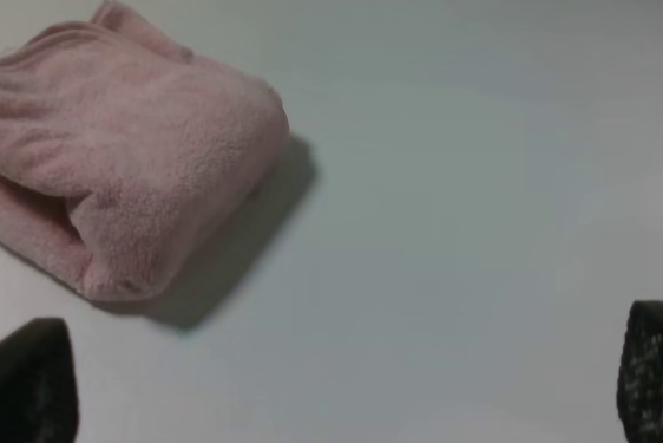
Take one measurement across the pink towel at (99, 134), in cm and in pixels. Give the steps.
True size ≈ 17.6 cm
Edge pixels: (22, 256), (164, 34)
Size in the image = sqrt((164 - 22)^2 + (256 - 34)^2) = 264 px
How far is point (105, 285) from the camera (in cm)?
39.0
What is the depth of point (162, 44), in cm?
49.8
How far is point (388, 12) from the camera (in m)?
0.63
